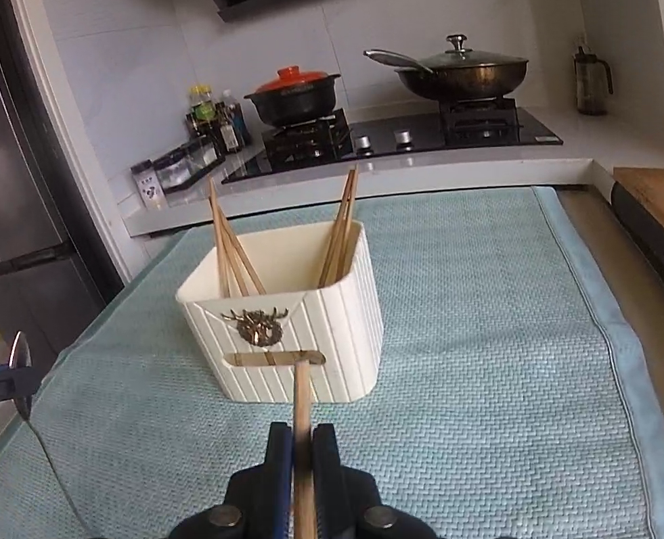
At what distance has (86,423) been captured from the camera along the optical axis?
41.5 centimetres

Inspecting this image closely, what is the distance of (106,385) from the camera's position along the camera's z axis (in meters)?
0.47

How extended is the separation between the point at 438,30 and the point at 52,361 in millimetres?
1771

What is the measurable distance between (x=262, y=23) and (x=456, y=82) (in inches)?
28.21

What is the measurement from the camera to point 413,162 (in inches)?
30.03

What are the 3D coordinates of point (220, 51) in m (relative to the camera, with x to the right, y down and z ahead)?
(-0.354, -0.748, 1.234)

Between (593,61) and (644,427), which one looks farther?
(593,61)

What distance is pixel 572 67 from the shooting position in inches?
39.50

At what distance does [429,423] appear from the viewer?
0.33 metres

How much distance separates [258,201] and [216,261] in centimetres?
43.2

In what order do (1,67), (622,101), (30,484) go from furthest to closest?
(622,101), (1,67), (30,484)

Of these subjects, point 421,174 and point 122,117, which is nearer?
point 421,174

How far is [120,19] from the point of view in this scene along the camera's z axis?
92.2 cm

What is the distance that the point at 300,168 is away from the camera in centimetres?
89.3

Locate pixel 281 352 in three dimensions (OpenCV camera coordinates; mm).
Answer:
(-43, 71, 350)

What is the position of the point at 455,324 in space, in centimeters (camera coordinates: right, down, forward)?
(13.4, 5.7, 43.4)

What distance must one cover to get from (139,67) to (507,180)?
1.01m

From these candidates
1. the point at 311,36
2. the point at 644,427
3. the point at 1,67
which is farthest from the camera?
the point at 311,36

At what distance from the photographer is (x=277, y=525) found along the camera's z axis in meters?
0.07

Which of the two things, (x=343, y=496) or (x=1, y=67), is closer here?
(x=343, y=496)

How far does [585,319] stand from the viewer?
15.37 inches

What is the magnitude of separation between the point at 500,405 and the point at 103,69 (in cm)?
111.9

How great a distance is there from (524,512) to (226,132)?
1.28 meters
